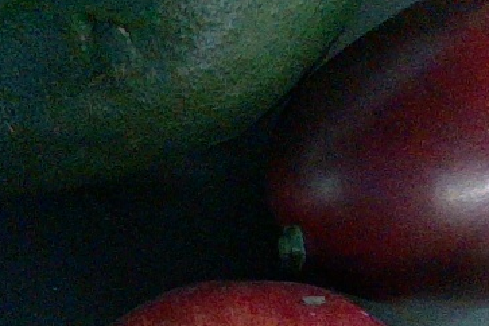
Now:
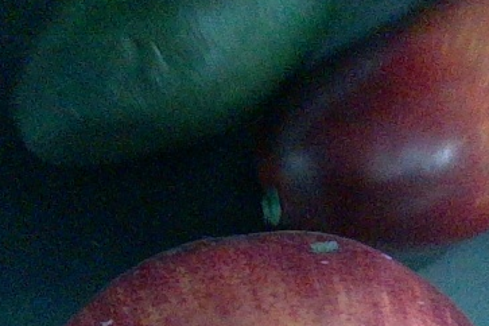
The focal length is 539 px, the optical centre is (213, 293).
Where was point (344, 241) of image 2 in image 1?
moved
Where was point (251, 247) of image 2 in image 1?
moved
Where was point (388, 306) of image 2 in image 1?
moved
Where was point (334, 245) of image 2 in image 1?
moved
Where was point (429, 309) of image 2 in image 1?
moved
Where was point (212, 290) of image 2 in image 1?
moved
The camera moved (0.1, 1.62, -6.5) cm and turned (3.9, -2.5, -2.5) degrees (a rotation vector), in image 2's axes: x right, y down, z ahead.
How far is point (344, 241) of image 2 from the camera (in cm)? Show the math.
In image 1: it moved, so can't triangulate
Depth ≈ 7.3 cm
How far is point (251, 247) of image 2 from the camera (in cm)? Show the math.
In image 1: it moved, so can't triangulate
Depth ≈ 6.8 cm
